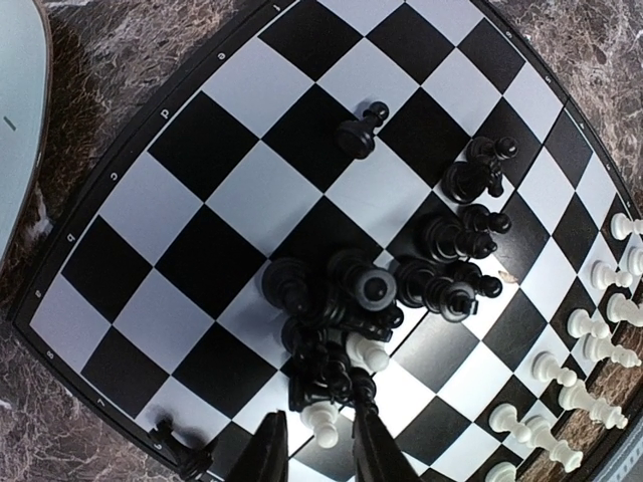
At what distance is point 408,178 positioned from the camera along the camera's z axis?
13.1 centimetres

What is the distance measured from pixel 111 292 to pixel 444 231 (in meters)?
0.132

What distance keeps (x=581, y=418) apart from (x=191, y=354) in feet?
0.863

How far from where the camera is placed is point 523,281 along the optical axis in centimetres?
14.1

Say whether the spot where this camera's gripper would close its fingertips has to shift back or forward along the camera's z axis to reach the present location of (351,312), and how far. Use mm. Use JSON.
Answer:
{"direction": "forward", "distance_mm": 19}

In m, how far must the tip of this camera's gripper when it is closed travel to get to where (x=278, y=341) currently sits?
0.043

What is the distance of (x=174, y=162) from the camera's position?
4.73 inches

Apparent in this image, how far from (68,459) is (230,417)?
11.8 cm

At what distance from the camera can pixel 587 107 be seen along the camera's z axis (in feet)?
0.529

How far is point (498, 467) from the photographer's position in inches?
5.69

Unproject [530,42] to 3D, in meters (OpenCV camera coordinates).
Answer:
(0.131, -0.120, 0.154)

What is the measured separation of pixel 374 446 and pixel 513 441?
0.465 ft

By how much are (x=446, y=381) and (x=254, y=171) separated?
12.1 centimetres

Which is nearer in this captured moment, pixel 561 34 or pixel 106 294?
pixel 106 294

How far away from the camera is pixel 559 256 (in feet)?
0.470

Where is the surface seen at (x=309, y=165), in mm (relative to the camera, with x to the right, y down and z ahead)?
(-1, -29, 126)

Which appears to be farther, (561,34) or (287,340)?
(561,34)

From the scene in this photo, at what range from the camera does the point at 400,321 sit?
111mm

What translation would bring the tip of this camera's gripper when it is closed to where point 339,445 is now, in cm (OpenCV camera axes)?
(0.9, 3.6, 4.2)

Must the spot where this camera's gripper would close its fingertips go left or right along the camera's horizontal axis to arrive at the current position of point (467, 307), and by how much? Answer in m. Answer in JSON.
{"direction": "right", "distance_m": 0.042}

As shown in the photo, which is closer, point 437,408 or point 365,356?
point 365,356

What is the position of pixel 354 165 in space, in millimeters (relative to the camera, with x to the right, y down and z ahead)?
(16, -29, 128)

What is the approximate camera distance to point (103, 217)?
0.387ft

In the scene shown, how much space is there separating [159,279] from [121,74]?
0.097 m

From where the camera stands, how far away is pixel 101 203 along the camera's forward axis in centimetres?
11.8
